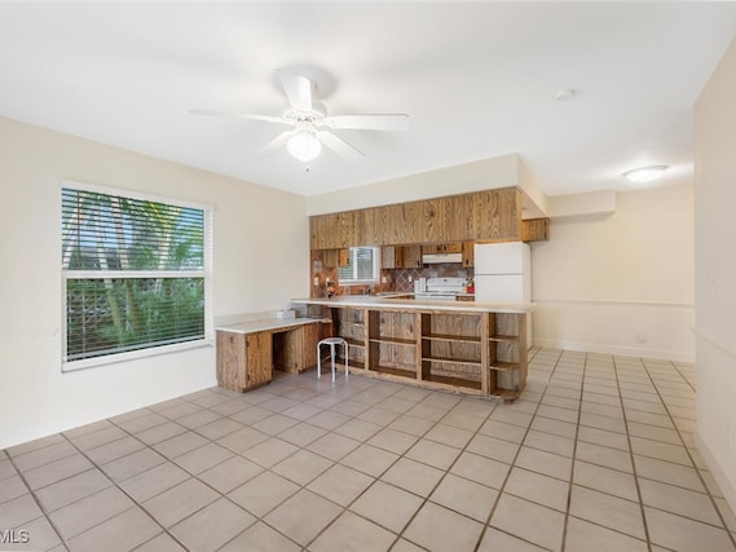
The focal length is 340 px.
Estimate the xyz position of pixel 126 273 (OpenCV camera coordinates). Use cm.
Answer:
(-241, -3, 327)

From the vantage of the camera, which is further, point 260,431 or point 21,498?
point 260,431

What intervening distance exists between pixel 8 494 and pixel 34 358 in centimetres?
109

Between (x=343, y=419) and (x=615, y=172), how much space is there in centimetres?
440

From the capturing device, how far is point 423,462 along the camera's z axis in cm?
241

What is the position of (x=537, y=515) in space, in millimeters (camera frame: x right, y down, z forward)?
(923, 1310, 1902)

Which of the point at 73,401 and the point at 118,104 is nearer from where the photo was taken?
the point at 118,104

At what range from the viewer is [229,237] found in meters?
4.19

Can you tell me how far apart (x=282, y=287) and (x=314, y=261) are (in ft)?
2.64

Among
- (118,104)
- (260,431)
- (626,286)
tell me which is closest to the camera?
(118,104)

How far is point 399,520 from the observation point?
1842 millimetres

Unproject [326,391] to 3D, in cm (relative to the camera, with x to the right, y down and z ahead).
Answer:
(-48, 131, 385)

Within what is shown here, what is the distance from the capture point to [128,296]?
3324 mm

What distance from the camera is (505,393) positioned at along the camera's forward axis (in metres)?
3.60

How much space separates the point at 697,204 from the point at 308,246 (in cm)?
442

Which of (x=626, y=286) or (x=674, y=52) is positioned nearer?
(x=674, y=52)

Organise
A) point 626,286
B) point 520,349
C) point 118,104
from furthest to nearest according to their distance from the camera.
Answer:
point 626,286, point 520,349, point 118,104

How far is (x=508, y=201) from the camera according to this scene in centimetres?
372

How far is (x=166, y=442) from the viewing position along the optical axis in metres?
2.65

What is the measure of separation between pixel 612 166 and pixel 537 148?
1.34m

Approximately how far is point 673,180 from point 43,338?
7.41 metres

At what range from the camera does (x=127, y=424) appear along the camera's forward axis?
2964 millimetres

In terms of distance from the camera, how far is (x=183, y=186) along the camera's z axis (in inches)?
147
